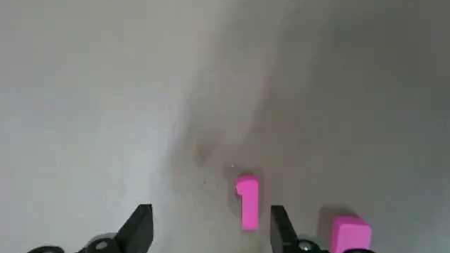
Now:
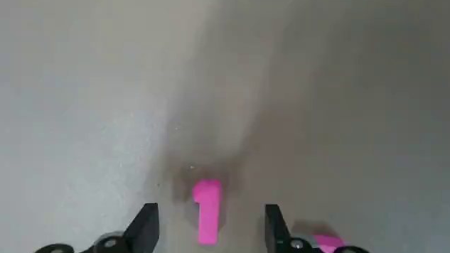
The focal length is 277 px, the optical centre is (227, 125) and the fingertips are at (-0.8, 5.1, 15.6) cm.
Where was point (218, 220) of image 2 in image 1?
[258, 209]
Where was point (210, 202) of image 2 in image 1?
[250, 194]
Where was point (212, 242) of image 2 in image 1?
[254, 228]
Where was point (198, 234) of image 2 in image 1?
[242, 222]
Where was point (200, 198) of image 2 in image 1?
[241, 191]
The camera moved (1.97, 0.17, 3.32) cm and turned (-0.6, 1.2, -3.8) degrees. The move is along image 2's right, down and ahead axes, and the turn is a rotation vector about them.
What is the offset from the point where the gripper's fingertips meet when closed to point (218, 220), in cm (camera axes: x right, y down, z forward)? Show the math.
Same point in image 1: (258, 209)
Lens distortion: small
With the camera's turn undone = (258, 209) rotated by (0.6, -1.2, 3.8) degrees = (247, 207)
Disparity in x = 247 − 218 = 29 px
Pixels from centre = 247 − 227 = 20 px
Depth = (focal length × move right − pixels from centre × move ahead) / disparity = (277 × 1.97 − 20 × 3.32) / 29 = (545.69 − 66.4) / 29 = 479.29 / 29 = 16.5 cm
Right of the camera = (x − centre x) × depth / focal length = (218 − 227) × 16.5 / 277 = -0.5 cm
Down from the camera = (y − centre y) × depth / focal length = (220 − 125) × 16.5 / 277 = 5.7 cm
Offset = (right, down, depth) − fingertips = (-0.5, 5.7, 16.5) − (-0.8, 5.1, 15.6) = (0.3, 0.6, 0.9) cm
Between the fingers? maybe
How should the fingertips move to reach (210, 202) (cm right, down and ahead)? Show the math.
Same point in image 1: (250, 194)
Lens distortion: small
With the camera's turn undone = (250, 194) rotated by (0.6, -1.2, 3.8) degrees = (240, 192)
Disparity in x = 240 − 210 = 30 px
Pixels from centre = 240 − 227 = 13 px
Depth = (focal length × move right − pixels from centre × move ahead) / disparity = (277 × 1.97 − 13 × 3.32) / 30 = (545.69 − 43.16) / 30 = 502.53 / 30 = 16.8 cm
Right of the camera = (x − centre x) × depth / focal length = (210 − 227) × 16.8 / 277 = -1.0 cm
Down from the camera = (y − centre y) × depth / focal length = (202 − 125) × 16.8 / 277 = 4.7 cm
Offset = (right, down, depth) − fingertips = (-1.0, 4.7, 16.8) − (-0.8, 5.1, 15.6) = (-0.2, -0.4, 1.2) cm
Between the fingers? maybe
